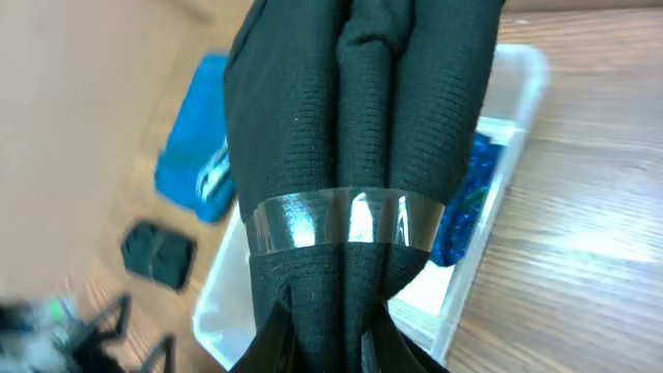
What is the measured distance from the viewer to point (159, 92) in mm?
888

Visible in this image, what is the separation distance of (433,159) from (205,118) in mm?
683

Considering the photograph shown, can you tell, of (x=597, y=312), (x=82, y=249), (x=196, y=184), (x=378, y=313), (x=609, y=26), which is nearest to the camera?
(x=378, y=313)

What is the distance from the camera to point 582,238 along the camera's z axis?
0.336m

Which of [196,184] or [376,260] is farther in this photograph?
[196,184]

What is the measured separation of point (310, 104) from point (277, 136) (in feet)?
0.037

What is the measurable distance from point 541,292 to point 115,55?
94.4cm

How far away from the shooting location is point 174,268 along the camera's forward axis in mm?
631

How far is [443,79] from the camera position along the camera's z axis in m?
0.081

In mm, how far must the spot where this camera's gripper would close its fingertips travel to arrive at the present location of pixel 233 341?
373

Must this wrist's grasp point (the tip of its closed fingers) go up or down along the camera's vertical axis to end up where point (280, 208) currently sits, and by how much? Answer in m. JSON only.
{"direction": "up", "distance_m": 0.029}

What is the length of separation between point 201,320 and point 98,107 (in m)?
0.647

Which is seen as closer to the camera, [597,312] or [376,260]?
[376,260]

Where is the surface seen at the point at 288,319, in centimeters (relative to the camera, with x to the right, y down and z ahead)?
(-0.8, 2.8, 7.1)

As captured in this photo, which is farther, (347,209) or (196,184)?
(196,184)

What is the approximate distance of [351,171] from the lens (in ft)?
0.257

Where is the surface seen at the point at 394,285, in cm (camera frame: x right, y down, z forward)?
(1.5, 2.4, 7.9)

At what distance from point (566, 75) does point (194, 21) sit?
88.5 centimetres

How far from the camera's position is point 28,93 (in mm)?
689

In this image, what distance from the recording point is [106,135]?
0.818 meters

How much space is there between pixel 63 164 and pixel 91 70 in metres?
0.224

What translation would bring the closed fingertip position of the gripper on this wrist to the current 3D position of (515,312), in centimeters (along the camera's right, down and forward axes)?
(19.6, 9.9, 25.5)

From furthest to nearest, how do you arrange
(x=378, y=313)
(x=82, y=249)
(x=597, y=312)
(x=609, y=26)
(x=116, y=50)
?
(x=82, y=249) → (x=116, y=50) → (x=609, y=26) → (x=597, y=312) → (x=378, y=313)

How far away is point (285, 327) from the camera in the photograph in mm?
67

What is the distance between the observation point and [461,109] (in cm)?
8.0

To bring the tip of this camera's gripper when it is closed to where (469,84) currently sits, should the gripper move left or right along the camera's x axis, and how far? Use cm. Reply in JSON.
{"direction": "right", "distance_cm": 3.5}

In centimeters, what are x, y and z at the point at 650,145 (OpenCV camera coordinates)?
(31.6, -3.9, 32.7)
